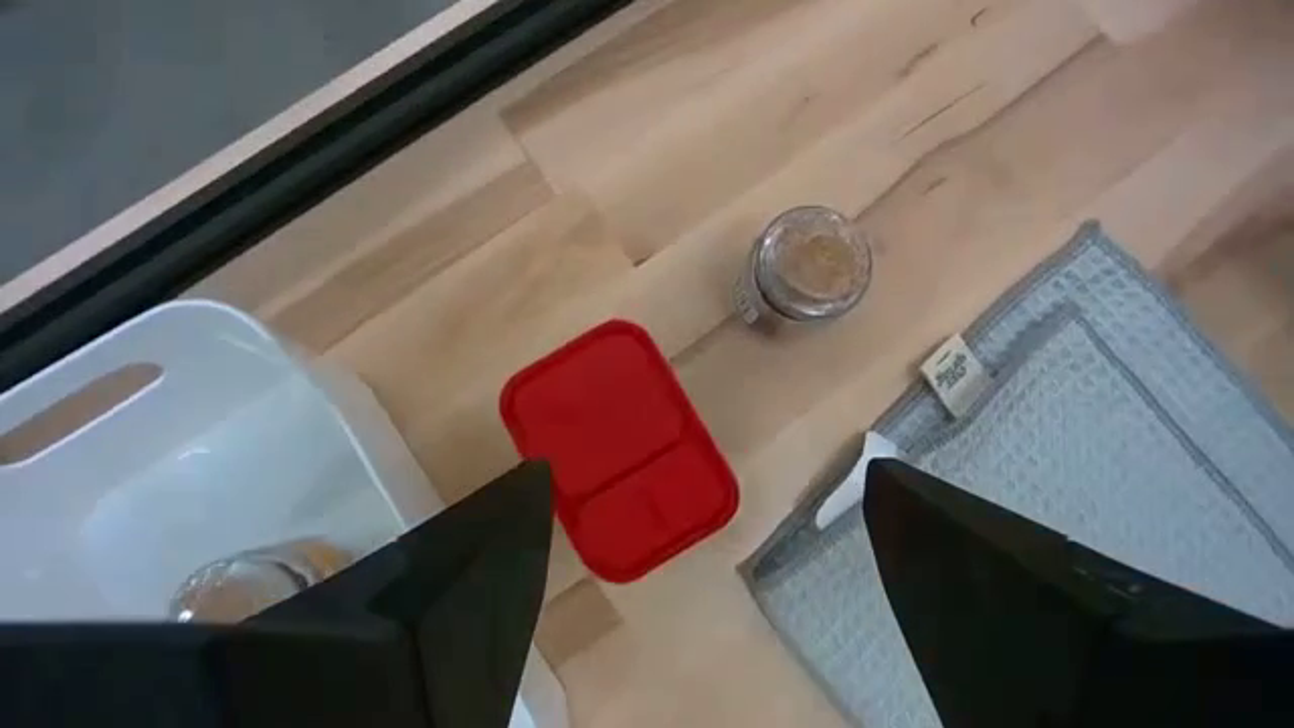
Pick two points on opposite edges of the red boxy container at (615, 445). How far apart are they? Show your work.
Real size ≈ 6.6 cm
Opposite edges: (557, 348), (679, 553)
Size in pixels = √((679 - 557)² + (553 - 348)²) = 239 px
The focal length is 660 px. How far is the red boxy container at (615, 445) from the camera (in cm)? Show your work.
Depth = focal length · real size / size in pixels = 660 · 6.6 / 239 = 18.2 cm
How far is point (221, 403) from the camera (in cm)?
23.8
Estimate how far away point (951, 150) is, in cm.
27.9
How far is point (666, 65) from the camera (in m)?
0.279
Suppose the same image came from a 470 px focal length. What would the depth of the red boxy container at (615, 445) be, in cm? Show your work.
Depth = focal length · real size / size in pixels = 470 · 6.6 / 239 = 13.0 cm
